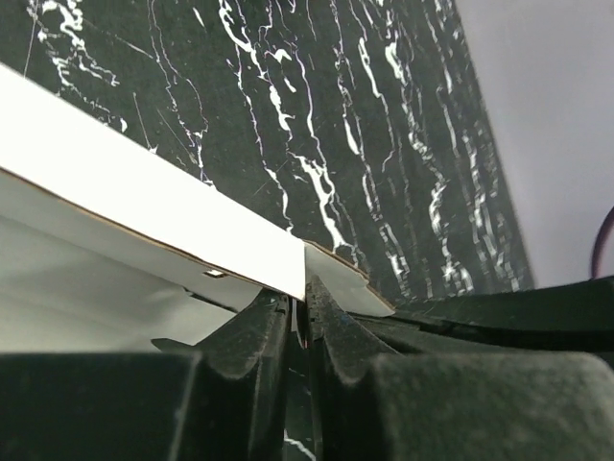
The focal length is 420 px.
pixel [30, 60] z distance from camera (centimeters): 16
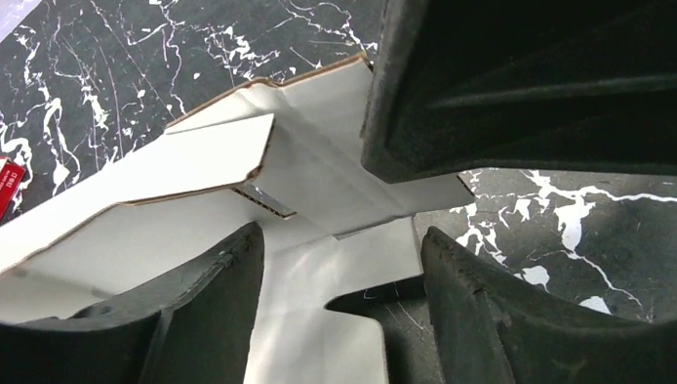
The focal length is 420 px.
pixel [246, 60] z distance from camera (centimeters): 26
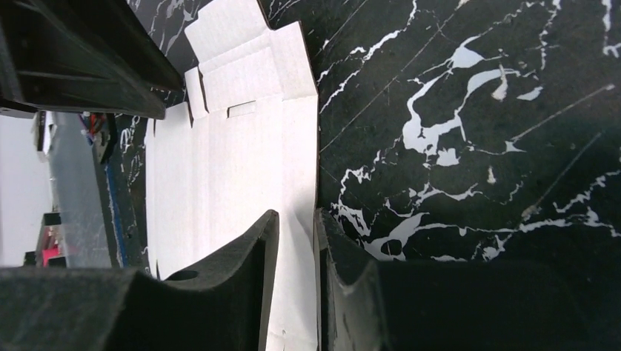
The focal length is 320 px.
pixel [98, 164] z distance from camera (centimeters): 46
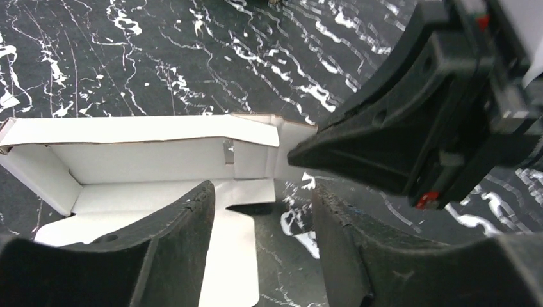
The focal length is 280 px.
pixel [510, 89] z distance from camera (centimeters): 9
